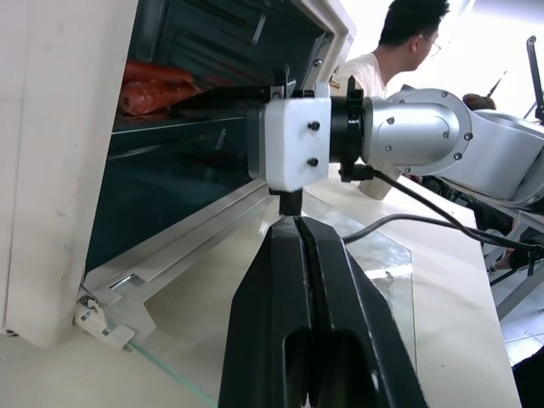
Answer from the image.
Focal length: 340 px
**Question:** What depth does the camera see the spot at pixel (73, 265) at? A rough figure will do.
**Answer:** 5in

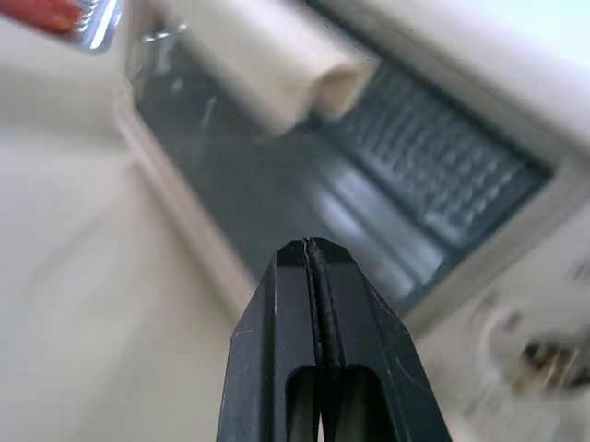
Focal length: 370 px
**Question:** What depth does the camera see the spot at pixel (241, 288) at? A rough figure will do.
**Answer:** 7in

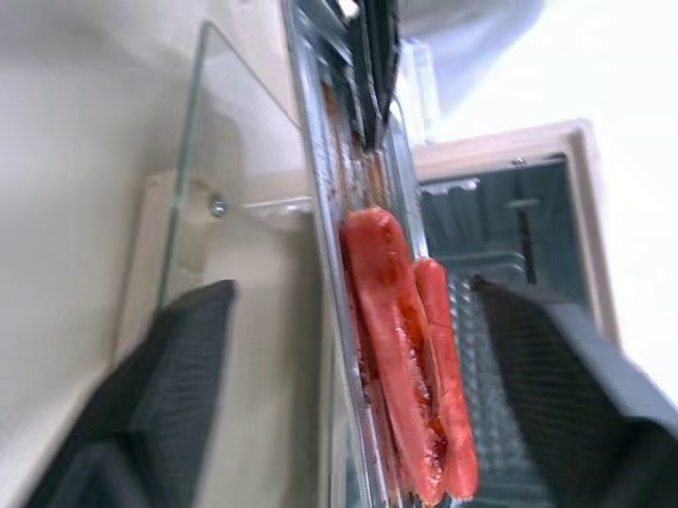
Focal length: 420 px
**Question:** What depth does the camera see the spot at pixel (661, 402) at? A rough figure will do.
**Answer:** 2in

